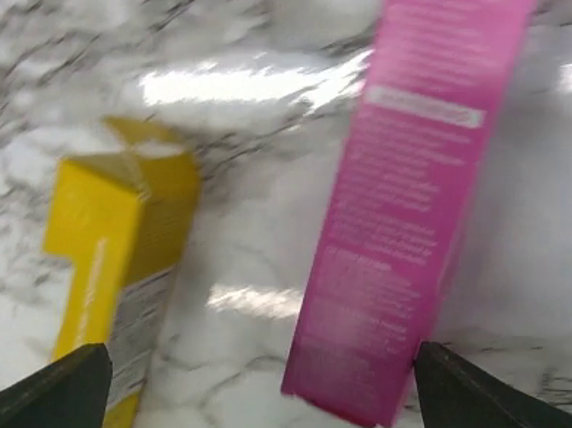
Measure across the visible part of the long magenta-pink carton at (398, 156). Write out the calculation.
Real size ≈ 3.0 cm
Endpoints: (349, 141), (474, 181)
Size in pixels = √((474 - 349)² + (181 - 141)²) = 131 px
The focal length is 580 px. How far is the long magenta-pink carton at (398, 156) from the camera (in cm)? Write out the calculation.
Distance = focal length · real size / size in pixels = 580 · 3.0 / 131 = 13.3 cm
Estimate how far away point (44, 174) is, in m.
0.226
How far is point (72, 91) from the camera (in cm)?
21.2
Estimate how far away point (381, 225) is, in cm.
13.8
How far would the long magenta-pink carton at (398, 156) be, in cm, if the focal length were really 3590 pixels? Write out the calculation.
Distance = focal length · real size / size in pixels = 3590 · 3.0 / 131 = 82.2 cm
